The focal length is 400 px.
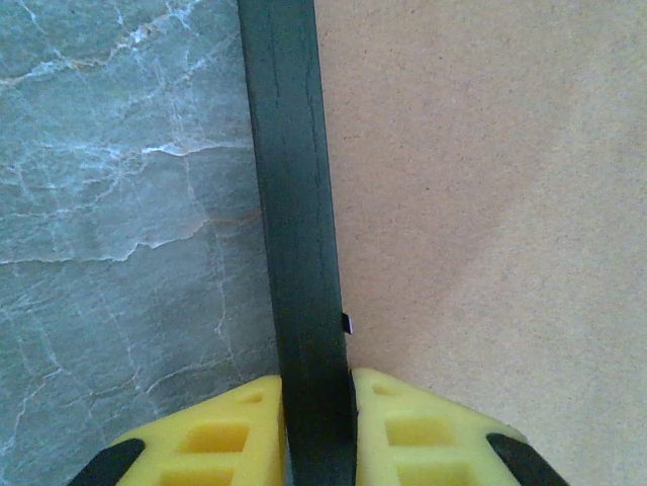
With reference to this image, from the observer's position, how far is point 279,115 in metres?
0.08

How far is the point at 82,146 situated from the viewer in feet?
0.29

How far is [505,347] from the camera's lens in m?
0.11

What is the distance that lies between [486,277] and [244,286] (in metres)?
0.06

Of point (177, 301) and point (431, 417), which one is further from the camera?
point (177, 301)

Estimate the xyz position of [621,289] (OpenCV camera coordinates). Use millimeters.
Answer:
(86, 13, 111)

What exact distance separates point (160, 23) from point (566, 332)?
13.0 centimetres

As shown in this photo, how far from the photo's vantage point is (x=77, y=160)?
0.09 metres

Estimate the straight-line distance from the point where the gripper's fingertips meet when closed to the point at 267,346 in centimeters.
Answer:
1.8

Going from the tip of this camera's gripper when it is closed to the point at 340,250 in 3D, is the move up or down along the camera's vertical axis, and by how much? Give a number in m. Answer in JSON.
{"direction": "up", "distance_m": 0.033}

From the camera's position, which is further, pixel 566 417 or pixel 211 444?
pixel 566 417

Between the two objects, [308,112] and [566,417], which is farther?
[566,417]

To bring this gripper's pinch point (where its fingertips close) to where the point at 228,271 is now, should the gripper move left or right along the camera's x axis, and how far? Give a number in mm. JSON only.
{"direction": "left", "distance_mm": 23}

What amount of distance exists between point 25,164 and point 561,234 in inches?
5.22

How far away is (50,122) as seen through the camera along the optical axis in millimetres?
87

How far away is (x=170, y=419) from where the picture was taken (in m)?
0.07

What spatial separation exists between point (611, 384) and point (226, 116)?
0.426 feet

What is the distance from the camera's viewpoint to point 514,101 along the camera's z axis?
100 millimetres

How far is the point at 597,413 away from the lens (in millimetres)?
115

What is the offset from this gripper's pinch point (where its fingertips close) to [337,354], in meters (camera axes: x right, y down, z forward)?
(0.003, -0.011, -0.008)

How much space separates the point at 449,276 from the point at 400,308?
0.01 meters

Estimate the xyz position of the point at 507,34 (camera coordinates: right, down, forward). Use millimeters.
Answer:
(47, -52, 98)

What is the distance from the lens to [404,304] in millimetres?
102

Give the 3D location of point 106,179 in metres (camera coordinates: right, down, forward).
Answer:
(-0.048, -0.015, 0.090)

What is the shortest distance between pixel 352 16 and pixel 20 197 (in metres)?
0.09
